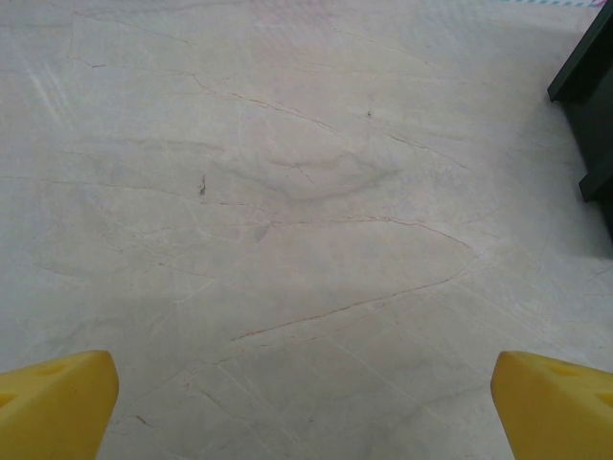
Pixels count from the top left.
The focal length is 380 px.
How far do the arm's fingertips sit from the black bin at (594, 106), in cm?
24 centimetres
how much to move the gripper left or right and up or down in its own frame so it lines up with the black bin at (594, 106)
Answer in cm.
17 centimetres right / 4 centimetres up
